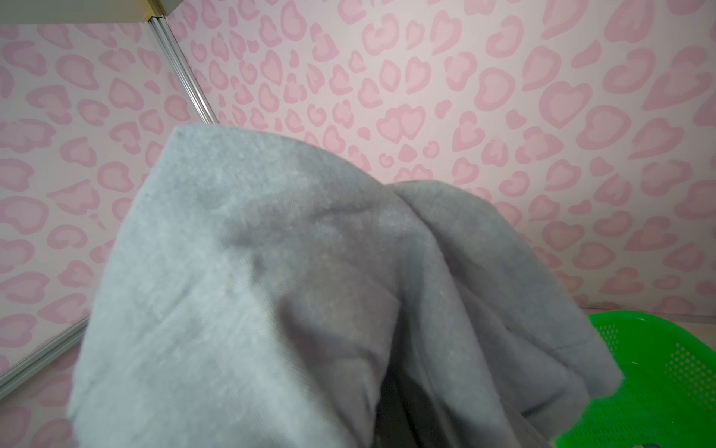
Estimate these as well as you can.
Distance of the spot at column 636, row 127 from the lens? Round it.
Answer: ~0.42 m
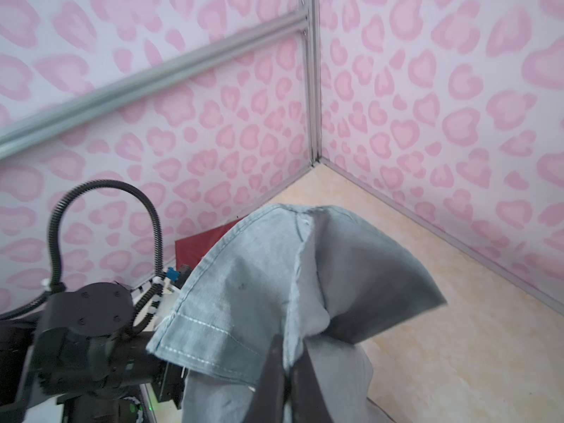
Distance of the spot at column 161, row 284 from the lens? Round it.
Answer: ~0.34 m
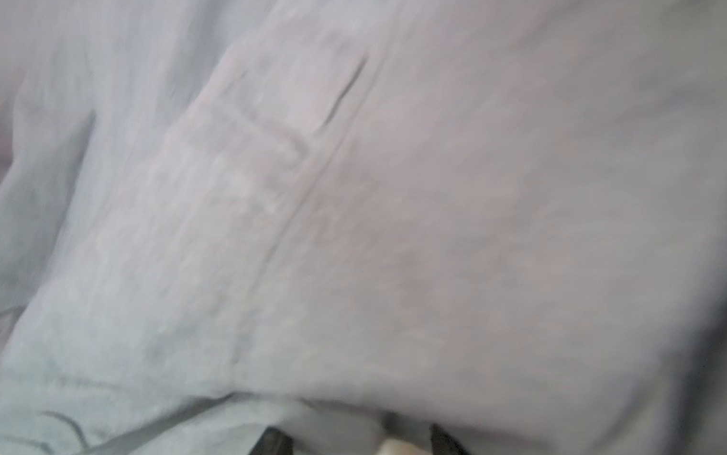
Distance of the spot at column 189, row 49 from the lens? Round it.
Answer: ~0.15 m
